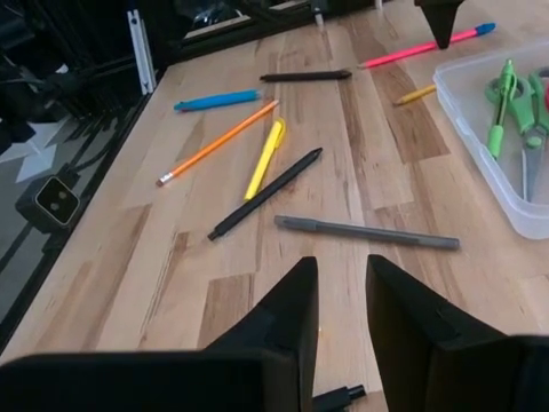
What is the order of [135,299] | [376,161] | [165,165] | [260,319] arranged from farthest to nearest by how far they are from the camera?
[165,165]
[376,161]
[135,299]
[260,319]

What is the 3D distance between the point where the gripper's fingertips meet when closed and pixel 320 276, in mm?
172

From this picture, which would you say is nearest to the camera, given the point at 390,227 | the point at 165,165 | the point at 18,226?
the point at 390,227

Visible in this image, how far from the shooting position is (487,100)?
35.1 cm

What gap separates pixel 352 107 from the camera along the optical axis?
0.430 m

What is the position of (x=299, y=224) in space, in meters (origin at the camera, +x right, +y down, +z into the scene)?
(0.022, 0.016, 0.315)

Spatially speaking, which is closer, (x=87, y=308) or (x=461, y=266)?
(x=461, y=266)

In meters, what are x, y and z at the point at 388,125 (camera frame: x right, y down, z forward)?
(0.121, -0.085, 0.383)

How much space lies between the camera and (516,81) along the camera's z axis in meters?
0.342

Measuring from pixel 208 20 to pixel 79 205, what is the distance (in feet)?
1.769

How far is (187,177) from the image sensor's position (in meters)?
0.433

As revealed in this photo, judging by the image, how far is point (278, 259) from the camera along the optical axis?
0.301 metres

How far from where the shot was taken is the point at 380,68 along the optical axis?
47.6cm

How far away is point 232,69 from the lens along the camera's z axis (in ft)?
2.064

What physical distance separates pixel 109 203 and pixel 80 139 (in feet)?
9.693

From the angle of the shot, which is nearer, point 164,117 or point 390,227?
point 390,227

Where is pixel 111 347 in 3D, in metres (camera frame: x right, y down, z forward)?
(-0.124, 0.108, 0.292)

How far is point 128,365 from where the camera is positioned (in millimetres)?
35

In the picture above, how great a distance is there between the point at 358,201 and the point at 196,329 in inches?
6.53

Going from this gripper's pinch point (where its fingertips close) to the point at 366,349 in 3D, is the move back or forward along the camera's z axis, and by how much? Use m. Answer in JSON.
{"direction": "forward", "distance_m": 0.117}

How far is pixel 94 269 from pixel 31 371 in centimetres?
36.6

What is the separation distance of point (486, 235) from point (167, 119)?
46.4 cm

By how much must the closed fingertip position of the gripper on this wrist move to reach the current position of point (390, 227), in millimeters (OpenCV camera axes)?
(73, -2, 179)

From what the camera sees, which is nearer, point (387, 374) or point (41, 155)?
point (387, 374)

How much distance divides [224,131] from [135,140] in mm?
152

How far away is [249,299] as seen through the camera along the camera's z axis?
28.2 centimetres

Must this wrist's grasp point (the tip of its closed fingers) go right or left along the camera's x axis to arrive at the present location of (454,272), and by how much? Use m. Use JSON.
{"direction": "right", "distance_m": 0.103}
